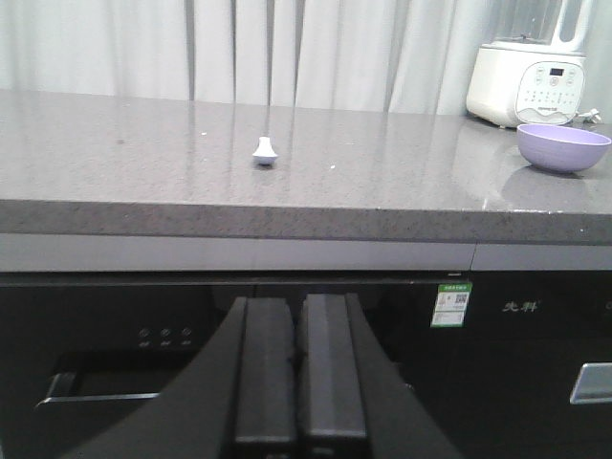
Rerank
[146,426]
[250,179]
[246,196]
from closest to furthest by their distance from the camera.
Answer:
1. [146,426]
2. [246,196]
3. [250,179]

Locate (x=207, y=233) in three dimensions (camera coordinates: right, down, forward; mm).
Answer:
(-101, 27, 547)

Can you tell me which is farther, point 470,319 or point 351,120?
point 351,120

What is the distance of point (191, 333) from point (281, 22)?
75.9 cm

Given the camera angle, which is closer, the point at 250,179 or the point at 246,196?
the point at 246,196

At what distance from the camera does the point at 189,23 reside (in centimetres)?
107.0

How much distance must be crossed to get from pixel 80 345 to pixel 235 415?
56.3 centimetres

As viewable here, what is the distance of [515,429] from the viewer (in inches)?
29.18

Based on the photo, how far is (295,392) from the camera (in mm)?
86

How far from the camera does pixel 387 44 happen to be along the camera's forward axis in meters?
1.119

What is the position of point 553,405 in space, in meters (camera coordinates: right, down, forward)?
(0.395, 0.301, 0.733)

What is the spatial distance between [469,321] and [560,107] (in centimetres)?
62.5

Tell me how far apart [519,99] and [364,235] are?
2.101ft

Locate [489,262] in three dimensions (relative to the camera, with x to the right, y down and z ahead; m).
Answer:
(0.252, 0.068, 0.621)

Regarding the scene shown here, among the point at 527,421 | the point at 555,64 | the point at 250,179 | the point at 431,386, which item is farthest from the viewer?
the point at 555,64

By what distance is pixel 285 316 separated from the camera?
10.8 cm

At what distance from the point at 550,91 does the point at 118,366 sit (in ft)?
3.191

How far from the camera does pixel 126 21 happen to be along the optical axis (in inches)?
42.32

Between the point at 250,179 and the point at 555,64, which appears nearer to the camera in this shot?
the point at 250,179

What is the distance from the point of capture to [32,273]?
54.1 centimetres

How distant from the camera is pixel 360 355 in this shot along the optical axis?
0.093m

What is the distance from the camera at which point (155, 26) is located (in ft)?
3.492

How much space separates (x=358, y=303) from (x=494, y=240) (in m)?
0.546
